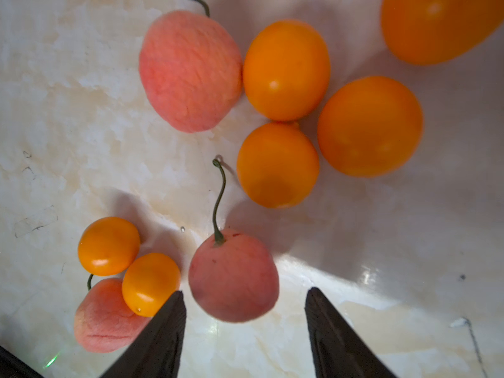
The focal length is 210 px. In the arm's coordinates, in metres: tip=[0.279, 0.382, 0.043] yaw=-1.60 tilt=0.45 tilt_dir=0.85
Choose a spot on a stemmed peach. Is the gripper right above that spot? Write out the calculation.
Stemmed peach: at (233, 275)
Where the gripper would land: (243, 300)
Offset right in the image ≈ -0.001 m
Offset up in the image ≈ 0.017 m
Image right, in the arm's axes = (cos(yaw), sin(yaw)) = (cos(-1.60), sin(-1.60)) = (-0.029, -1.000)
Image up, in the arm's axes = (-sin(yaw), cos(yaw)) = (1.000, -0.029)
Move = offset right × image right + offset up × image up = -0.001 × (-0.029, -1.000) + 0.017 × (1.000, -0.029) = (0.017, 0.001) m
Goal = tip + move = (0.279, 0.382) + (0.017, 0.001) = (0.296, 0.383) m
Distance to move = √(0.017² + 0.001²) = 0.017 m
Lined up (within 0.02 m)? 0.017 < 0.02, so yes
